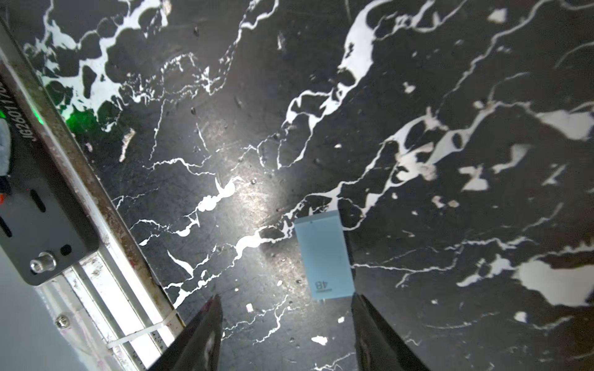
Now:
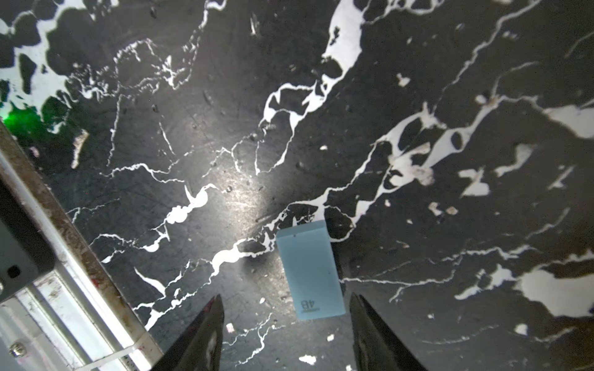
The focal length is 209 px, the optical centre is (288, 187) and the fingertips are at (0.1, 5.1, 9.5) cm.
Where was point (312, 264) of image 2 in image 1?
[326, 250]
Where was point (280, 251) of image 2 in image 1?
[297, 238]
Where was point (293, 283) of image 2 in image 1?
[308, 267]
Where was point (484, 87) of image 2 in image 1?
[481, 94]
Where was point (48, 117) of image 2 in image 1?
[103, 118]
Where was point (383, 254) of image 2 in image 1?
[390, 242]
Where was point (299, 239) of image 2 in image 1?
[315, 227]
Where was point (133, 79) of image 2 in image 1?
[176, 86]
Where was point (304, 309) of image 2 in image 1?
[318, 290]
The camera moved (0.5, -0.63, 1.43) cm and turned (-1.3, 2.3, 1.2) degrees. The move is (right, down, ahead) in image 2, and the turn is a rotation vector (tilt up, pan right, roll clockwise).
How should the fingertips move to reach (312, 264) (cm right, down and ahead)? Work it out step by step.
In image 1: (326, 250)
Lens distortion: small
With the camera's turn undone = (326, 250) rotated by (1.3, -2.3, -1.2) degrees = (318, 244)
Shift in y = 244 − 264 = -20 px
Pixels from centre = 244 − 187 = 57 px
Depth = (focal length × move down − pixels from centre × move ahead) / shift = (209 × (-0.63) − 57 × 1.43) / (-20) = (-131.67 − 81.51) / (-20) = -213.18 / (-20) = 10.7 cm
Right of the camera ≈ 1.3 cm
Down from the camera ≈ 3.7 cm
From the fingertips = (right, down, depth) − fingertips = (1.3, 3.7, 10.7) − (0.1, 5.1, 9.5) = (1.2, -1.4, 1.2) cm
Would closing now pinch that exact spot? no
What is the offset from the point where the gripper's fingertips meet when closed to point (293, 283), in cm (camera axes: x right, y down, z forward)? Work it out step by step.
In image 1: (308, 267)
Lens distortion: small
With the camera's turn undone = (308, 267) rotated by (1.3, -2.3, -1.2) degrees = (301, 261)
Shift in y = 261 − 283 = -22 px
Pixels from centre = 261 − 187 = 74 px
Depth = (focal length × move down − pixels from centre × move ahead) / shift = (209 × (-0.63) − 74 × 1.43) / (-22) = (-131.67 − 105.82) / (-22) = -237.49 / (-22) = 10.8 cm
Right of the camera ≈ 0.3 cm
Down from the camera ≈ 4.6 cm
From the fingertips = (right, down, depth) − fingertips = (0.3, 4.6, 10.8) − (0.1, 5.1, 9.5) = (0.2, -0.5, 1.3) cm
Would closing now pinch that exact spot? maybe
